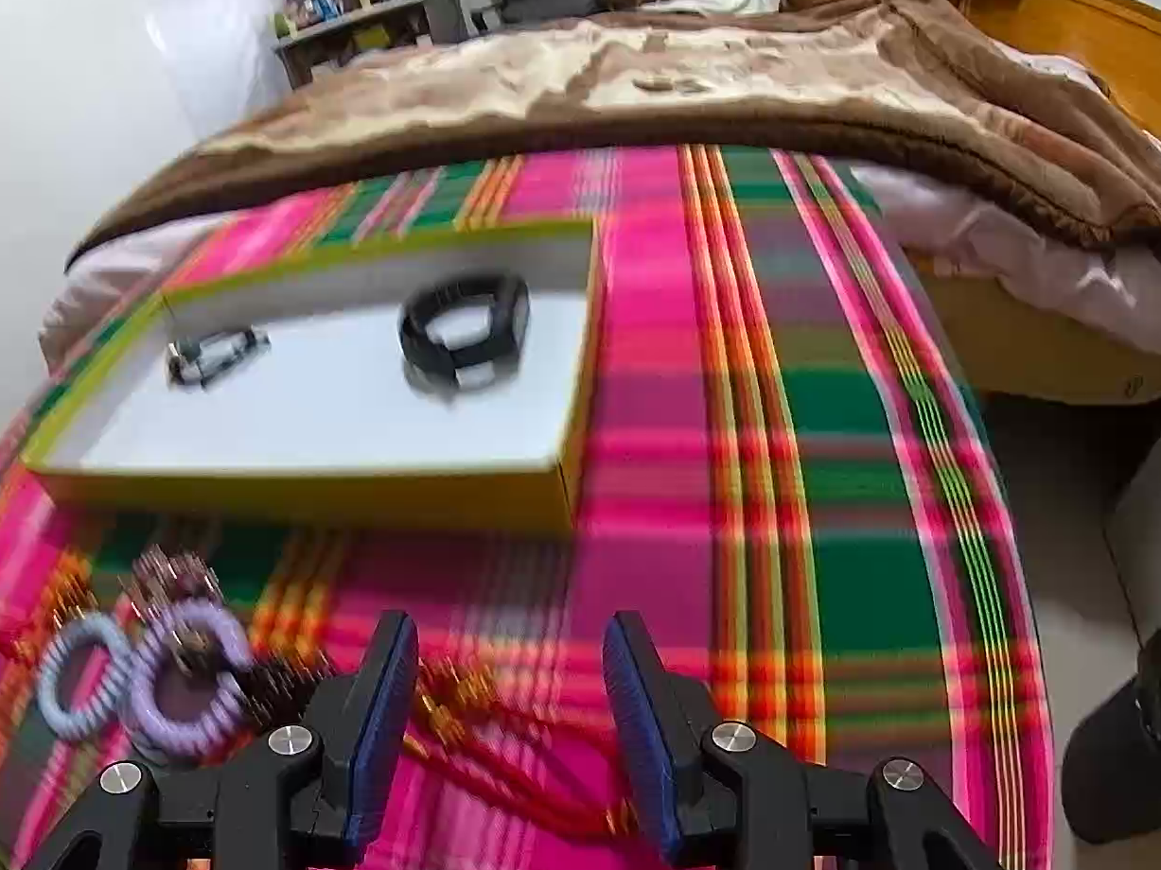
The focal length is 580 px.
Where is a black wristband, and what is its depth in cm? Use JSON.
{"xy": [507, 293], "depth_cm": 23.4}
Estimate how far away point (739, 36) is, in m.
1.006
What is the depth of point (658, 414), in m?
0.199
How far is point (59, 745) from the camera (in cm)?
15.6
